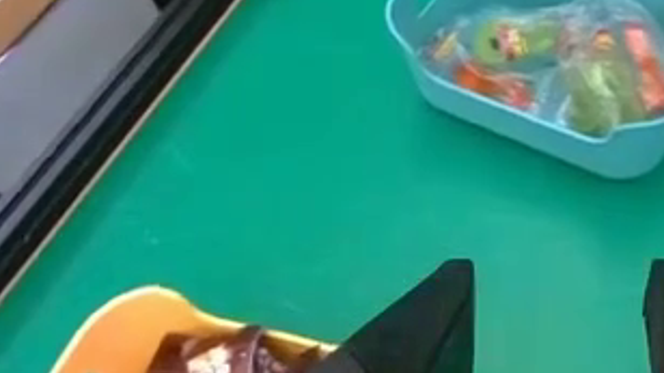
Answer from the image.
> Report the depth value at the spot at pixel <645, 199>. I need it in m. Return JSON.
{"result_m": 0.316}
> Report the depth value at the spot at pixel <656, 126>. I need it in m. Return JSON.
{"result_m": 0.271}
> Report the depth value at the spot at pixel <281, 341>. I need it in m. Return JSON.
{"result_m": 0.281}
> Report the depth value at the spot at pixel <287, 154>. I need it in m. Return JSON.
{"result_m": 0.382}
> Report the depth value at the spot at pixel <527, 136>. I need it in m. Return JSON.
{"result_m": 0.331}
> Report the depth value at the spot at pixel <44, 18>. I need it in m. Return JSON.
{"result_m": 0.498}
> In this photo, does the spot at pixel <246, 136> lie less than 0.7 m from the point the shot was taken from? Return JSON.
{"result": true}
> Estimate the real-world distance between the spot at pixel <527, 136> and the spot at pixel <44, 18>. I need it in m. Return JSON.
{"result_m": 0.336}
